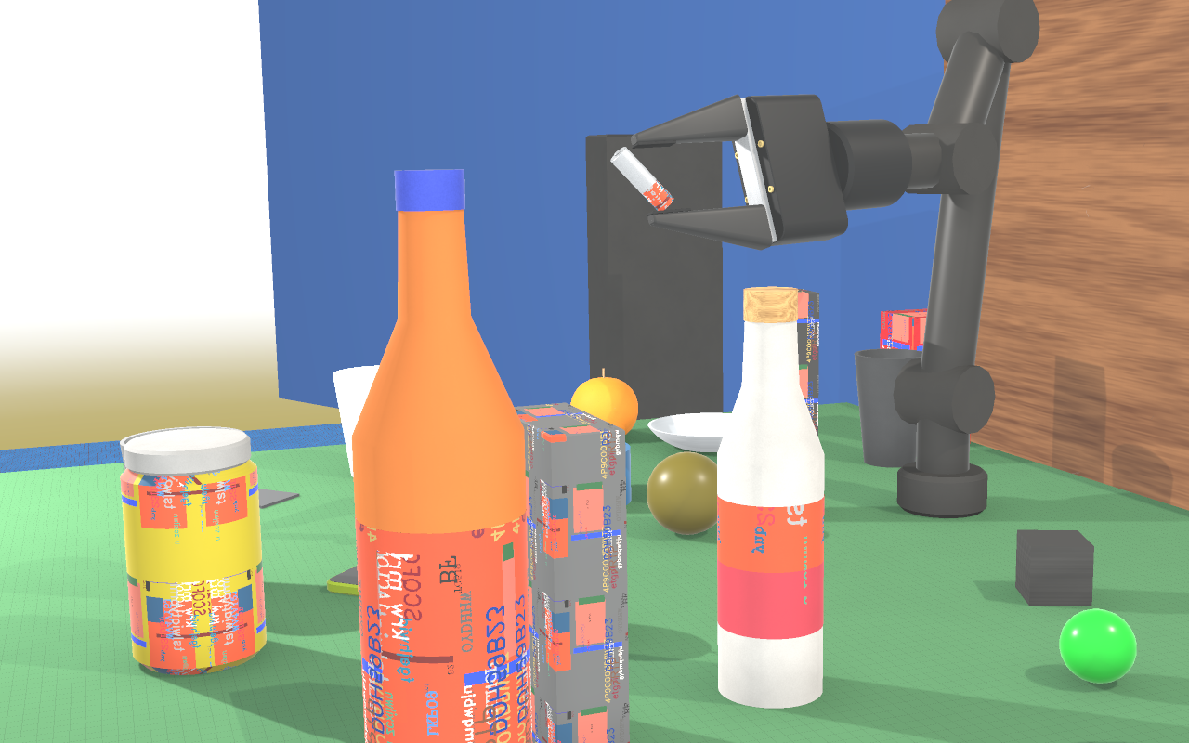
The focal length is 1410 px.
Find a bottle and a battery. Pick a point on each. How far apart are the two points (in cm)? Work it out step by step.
Bottle: at (770, 520), depth ≈ 77.0 cm
Battery: at (642, 178), depth ≈ 96.9 cm
Gap across the image ≈ 22.2 cm
Depth gap = 96.9 - 77.0 = 19.9 cm
Straight-line distance = sqrt(gap across the image^2 + depth gap^2) = sqrt(22.2^2 + 19.9^2) = 29.8 cm
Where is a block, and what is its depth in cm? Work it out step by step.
Location: (1054, 567)
Edge pixels: (1016, 566), (1093, 569)
Span in the image = sqrt((1093 - 1016)^2 + (569 - 566)^2) = 77 px
Actual span ≈ 4.9 cm
Distance = focal length * actual span / span in the image = 1410 * 4.9 / 77 = 89.7 cm
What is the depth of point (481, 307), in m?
5.151
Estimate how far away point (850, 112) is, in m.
4.001
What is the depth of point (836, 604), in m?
0.965
